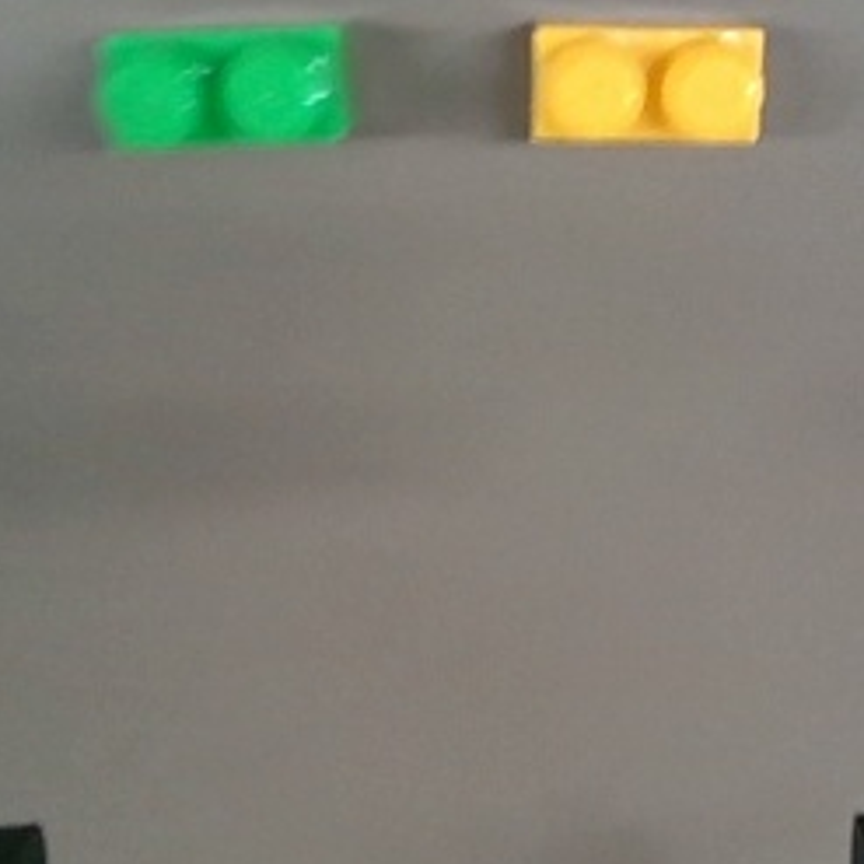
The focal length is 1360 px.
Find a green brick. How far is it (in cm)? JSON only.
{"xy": [218, 82], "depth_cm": 35.7}
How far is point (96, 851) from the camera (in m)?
0.47
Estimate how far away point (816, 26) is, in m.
0.40
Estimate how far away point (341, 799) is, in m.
0.47
